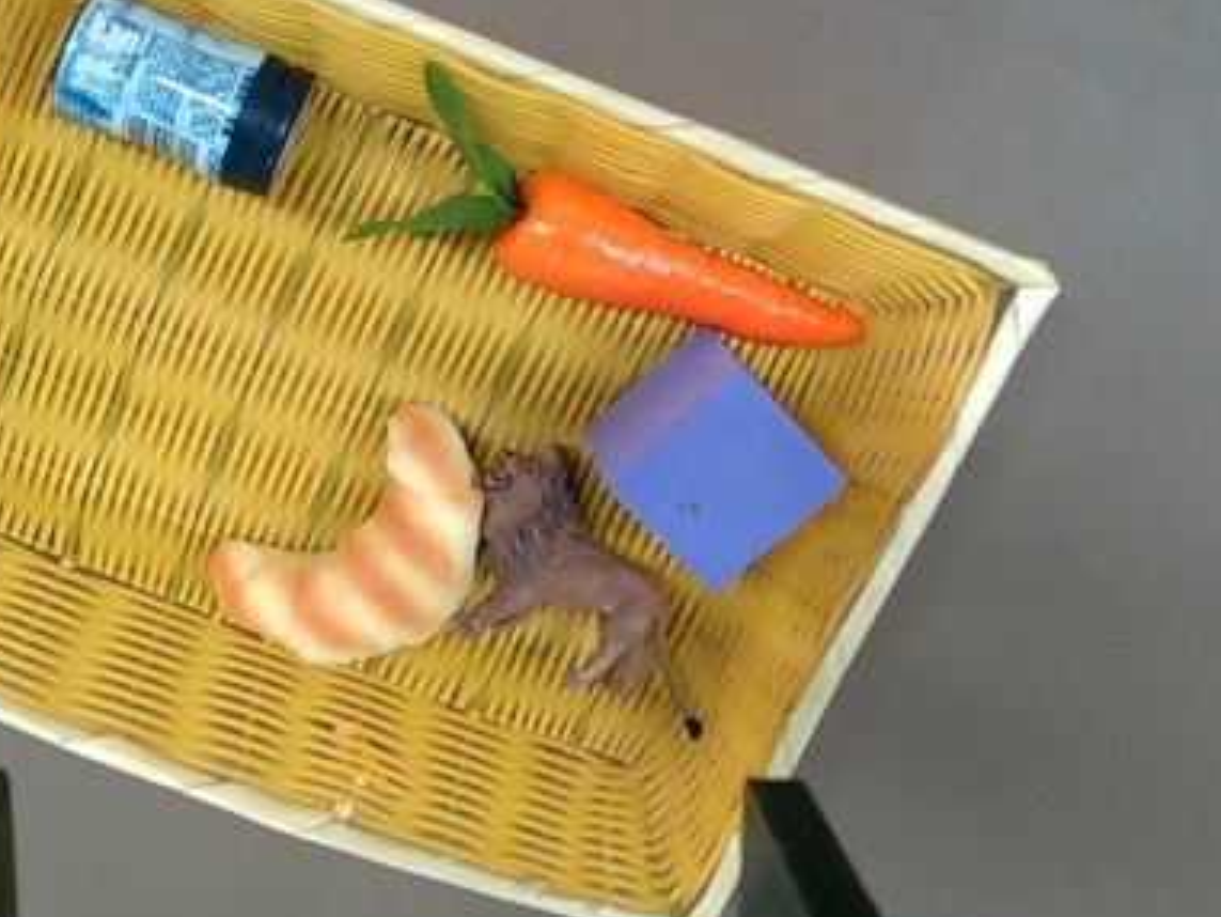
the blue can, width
It measures about 4.2 cm.
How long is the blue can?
It comes to about 8.0 cm.
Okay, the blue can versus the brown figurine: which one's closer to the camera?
The blue can sits closer.
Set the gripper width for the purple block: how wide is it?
I'd put it at 6.2 cm.
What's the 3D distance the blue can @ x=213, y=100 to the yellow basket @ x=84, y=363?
Somewhere around 13.2 cm.
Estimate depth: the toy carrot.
Looks like 43.7 cm.
